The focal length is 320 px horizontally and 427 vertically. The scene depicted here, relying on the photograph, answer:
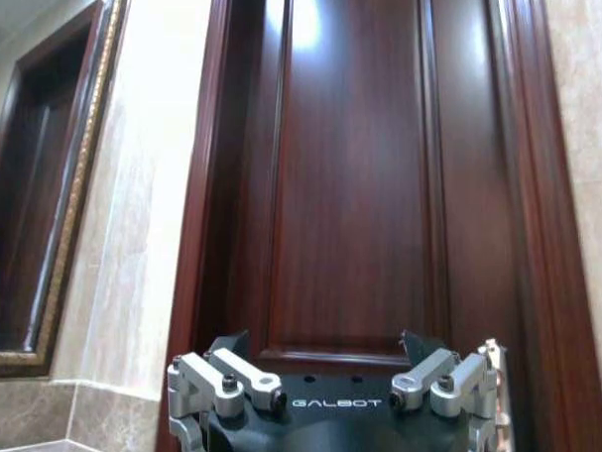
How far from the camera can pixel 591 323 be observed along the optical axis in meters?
0.390

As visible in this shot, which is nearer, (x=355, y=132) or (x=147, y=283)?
(x=355, y=132)

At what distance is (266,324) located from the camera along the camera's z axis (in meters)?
0.750

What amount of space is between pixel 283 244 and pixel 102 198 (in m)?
0.648

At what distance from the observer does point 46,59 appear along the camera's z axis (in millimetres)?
1509

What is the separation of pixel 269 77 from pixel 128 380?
2.341 ft

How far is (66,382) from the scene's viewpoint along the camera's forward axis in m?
0.875

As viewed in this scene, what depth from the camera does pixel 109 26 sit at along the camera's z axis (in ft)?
3.389

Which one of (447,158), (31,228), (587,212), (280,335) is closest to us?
(587,212)

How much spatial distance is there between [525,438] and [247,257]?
2.032 ft

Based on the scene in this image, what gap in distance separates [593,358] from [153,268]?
2.981ft

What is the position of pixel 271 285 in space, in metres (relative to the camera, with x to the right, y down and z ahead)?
(-0.071, 0.107, 0.769)

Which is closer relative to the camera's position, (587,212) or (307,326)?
(587,212)

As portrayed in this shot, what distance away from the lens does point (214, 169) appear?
828mm

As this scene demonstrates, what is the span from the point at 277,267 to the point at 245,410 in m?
0.655

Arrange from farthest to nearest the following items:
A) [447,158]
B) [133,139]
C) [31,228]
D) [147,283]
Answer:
[31,228], [133,139], [147,283], [447,158]

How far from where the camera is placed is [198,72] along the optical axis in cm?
96.6

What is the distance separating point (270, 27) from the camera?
984 millimetres

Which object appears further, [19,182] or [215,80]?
[19,182]

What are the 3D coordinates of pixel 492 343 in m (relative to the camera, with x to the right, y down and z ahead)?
(0.312, 0.144, 0.511)

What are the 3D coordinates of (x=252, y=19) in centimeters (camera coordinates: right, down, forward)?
(-15.1, -48.3, 101.3)

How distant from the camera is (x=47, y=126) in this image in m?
1.606

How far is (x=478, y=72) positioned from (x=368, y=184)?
0.885ft
